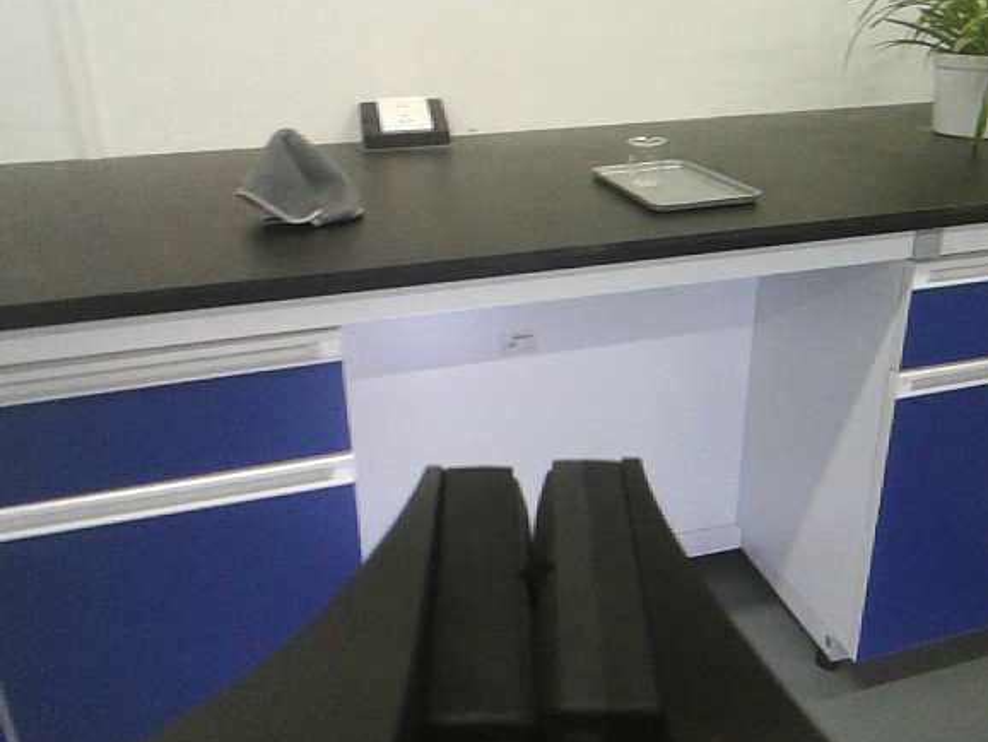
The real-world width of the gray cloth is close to 4.5 in.
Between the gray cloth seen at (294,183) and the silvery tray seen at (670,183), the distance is 18.8 in.
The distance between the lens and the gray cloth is 38.6 in.
